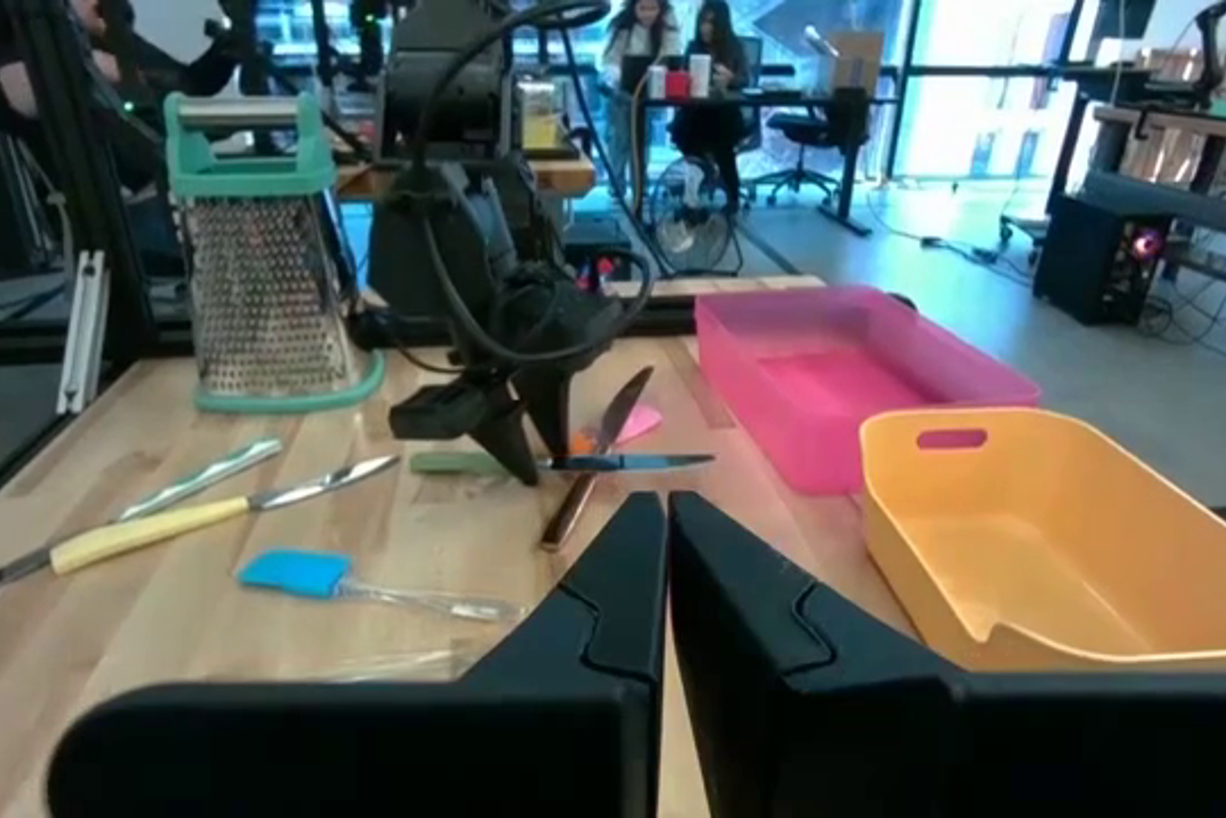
**Question:** Suppose a robot drags the grater a little to the left. Relative to the image, is that toward the centre or away from the centre?
(A) toward the centre (B) away from the centre
**Answer:** B

**Question:** With the gripper at the image centre, which of its sides is less likely to bump the grater, right or left?
(A) left (B) right
**Answer:** B

